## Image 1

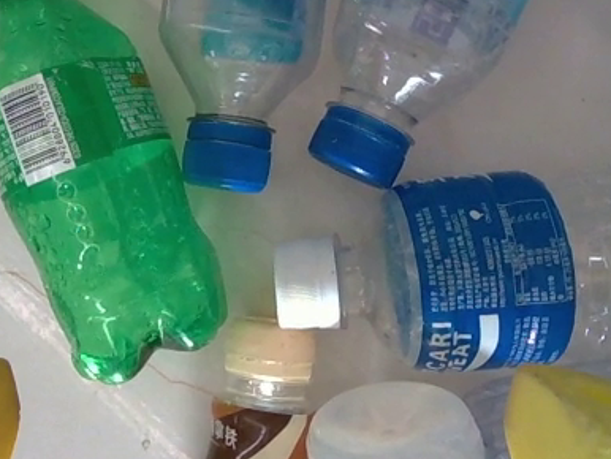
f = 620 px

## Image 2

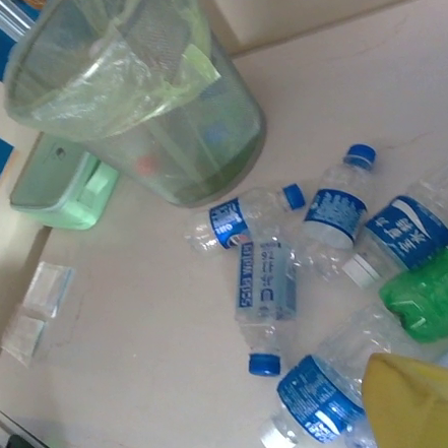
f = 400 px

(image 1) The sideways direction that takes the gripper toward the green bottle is left.
